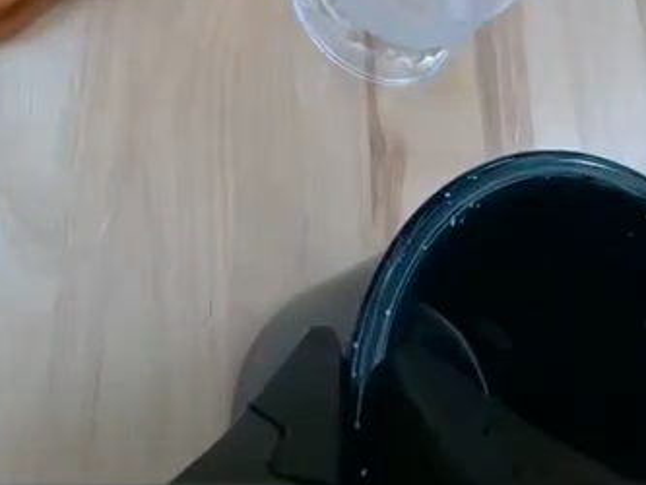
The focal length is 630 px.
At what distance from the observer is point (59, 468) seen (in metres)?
0.15

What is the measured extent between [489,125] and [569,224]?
0.12m

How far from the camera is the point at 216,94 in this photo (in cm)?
20.0

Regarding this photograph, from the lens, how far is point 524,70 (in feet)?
0.84

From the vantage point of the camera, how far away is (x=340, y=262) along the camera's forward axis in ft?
0.65

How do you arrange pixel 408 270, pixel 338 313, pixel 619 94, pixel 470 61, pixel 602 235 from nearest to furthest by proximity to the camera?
pixel 408 270
pixel 602 235
pixel 338 313
pixel 470 61
pixel 619 94

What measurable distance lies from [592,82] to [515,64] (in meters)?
0.04

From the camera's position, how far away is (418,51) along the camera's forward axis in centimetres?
22.4

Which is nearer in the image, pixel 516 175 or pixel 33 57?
pixel 516 175

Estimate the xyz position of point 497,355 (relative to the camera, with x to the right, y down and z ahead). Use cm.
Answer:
(4.4, 2.9, 16.0)

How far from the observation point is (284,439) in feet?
0.22

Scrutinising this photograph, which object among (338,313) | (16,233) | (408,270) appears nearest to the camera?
(408,270)

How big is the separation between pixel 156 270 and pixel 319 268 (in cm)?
5.0

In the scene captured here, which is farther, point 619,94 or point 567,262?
point 619,94

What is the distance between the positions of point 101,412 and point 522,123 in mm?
185

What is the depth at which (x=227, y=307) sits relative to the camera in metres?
0.18

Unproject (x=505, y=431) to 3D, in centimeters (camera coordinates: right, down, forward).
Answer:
(2.0, 2.1, 6.9)

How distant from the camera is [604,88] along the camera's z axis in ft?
0.90

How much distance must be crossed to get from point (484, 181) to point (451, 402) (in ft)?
0.14

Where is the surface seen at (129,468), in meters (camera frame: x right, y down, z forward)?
(-0.050, 0.058, 0.157)

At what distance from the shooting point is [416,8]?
20.8cm

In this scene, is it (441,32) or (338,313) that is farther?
(441,32)

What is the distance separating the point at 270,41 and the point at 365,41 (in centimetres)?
3.4
